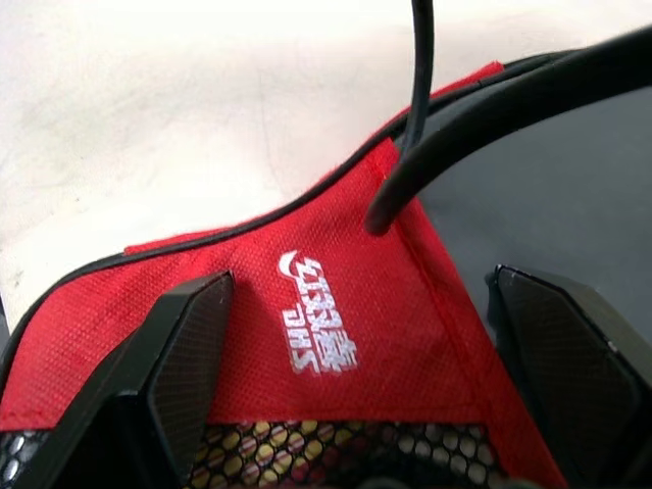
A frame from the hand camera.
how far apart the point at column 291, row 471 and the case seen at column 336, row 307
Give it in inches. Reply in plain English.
Straight-line distance, the point at column 291, row 471 to the case seen at column 336, row 307: 1.5 inches.
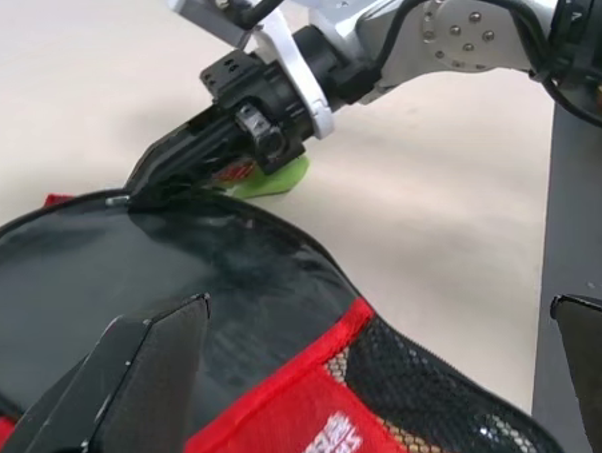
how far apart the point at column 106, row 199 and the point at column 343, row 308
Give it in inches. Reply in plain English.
Straight-line distance, the point at column 106, row 199 to the point at column 343, row 308: 5.7 inches.
